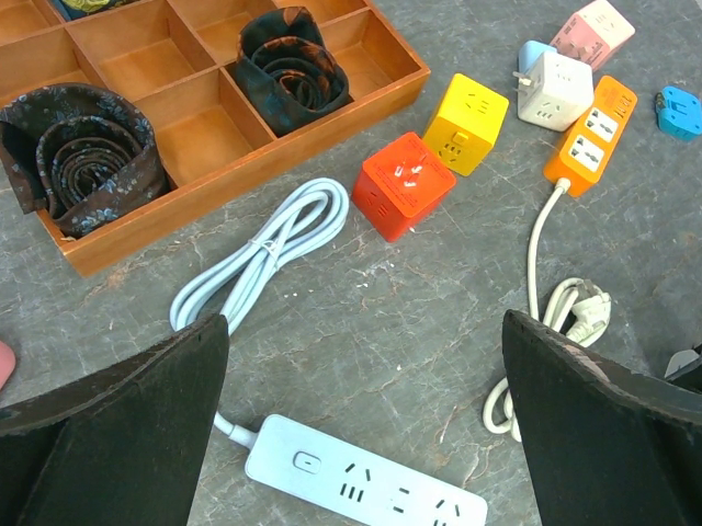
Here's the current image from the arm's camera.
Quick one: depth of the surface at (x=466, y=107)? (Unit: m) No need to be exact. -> 0.43 m
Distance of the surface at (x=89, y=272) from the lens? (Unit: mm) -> 354 mm
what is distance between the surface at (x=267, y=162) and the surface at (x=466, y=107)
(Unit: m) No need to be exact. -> 0.19 m
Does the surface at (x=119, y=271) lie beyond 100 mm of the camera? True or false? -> true
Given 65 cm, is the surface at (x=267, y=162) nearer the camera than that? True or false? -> true
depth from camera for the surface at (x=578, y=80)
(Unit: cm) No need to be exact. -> 48 cm
